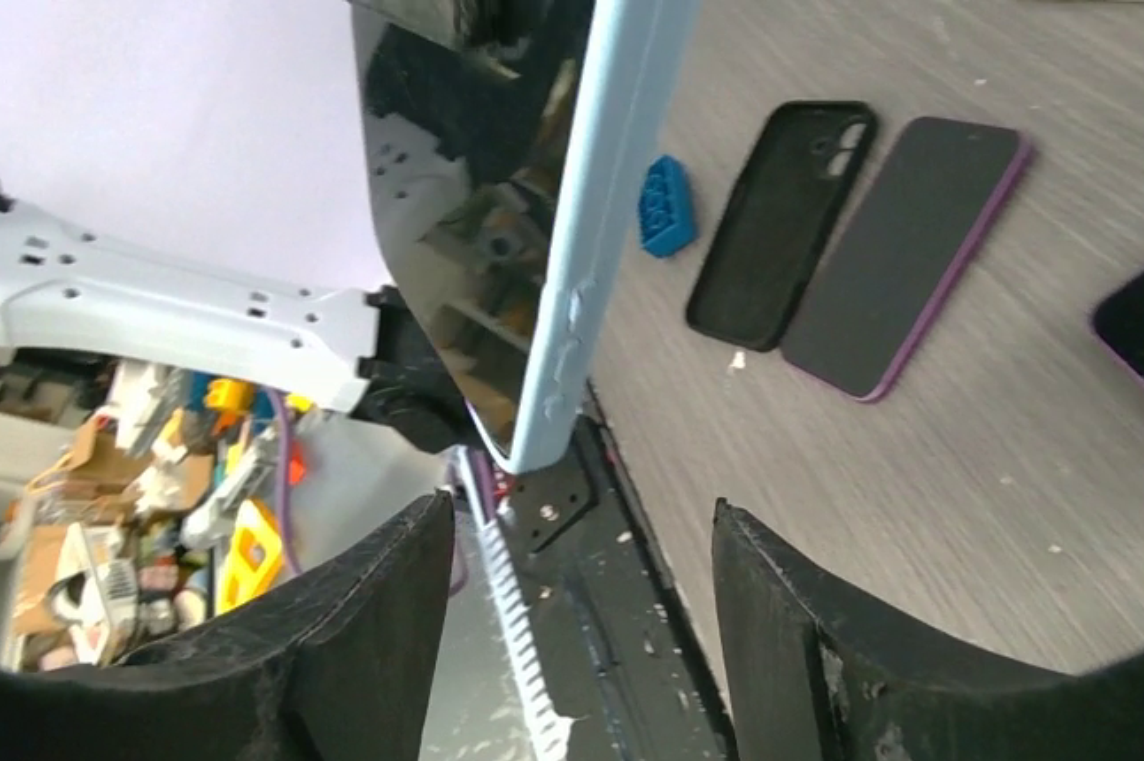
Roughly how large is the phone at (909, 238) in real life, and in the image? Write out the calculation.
Physical size: about 14.6 cm
Endpoints: (825, 381), (978, 124)
Size in pixels = sqrt((978 - 825)^2 + (381 - 124)^2) = 299 px
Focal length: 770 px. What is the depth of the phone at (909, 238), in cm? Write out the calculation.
Distance = focal length * physical size / size in pixels = 770 * 14.6 / 299 = 37.6 cm
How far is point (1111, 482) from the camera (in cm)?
29.9
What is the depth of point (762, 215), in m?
0.460
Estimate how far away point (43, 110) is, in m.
0.586
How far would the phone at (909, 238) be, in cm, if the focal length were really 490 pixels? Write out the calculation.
Distance = focal length * physical size / size in pixels = 490 * 14.6 / 299 = 23.9 cm
